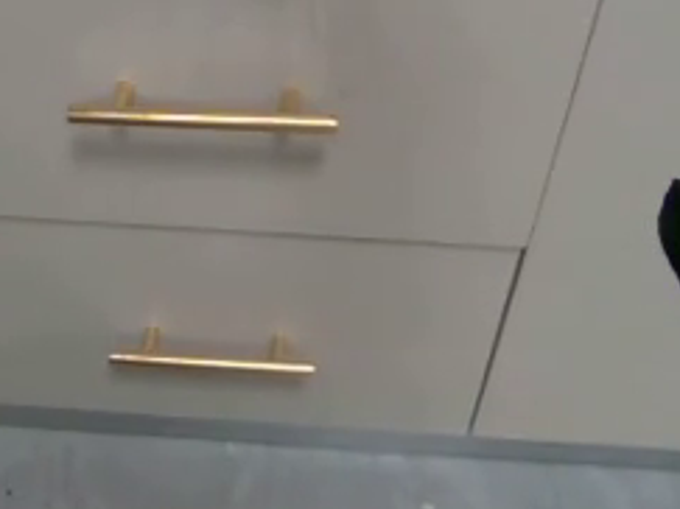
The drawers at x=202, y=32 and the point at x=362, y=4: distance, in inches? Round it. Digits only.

3

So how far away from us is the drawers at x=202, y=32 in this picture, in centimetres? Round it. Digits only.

48

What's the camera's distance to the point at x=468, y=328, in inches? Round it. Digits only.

26

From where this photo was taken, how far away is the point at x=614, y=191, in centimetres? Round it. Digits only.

56

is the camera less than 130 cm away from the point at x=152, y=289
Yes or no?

Yes.

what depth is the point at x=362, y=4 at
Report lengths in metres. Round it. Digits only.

0.47

